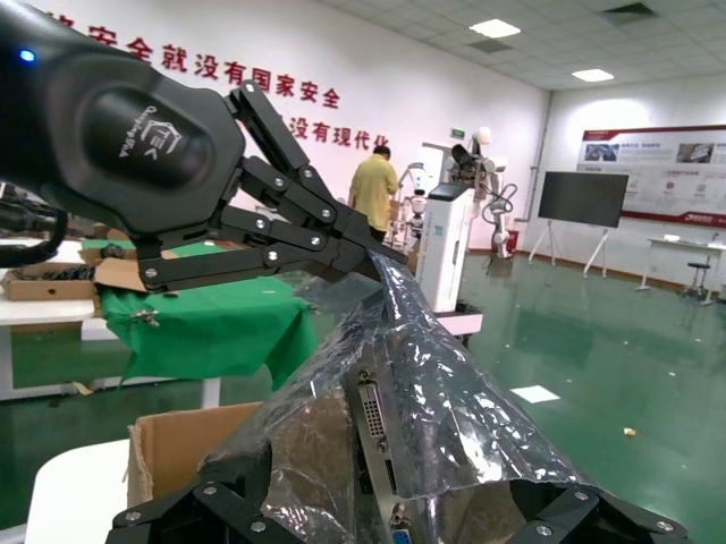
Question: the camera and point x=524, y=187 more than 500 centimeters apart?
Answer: yes

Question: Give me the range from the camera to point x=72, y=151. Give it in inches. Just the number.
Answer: 6.3

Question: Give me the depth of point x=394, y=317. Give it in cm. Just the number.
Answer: 17.8

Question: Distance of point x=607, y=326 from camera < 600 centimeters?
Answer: yes

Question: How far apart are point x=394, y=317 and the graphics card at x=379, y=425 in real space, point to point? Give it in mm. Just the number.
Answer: 44

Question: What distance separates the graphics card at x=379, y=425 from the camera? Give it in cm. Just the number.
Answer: 15.3

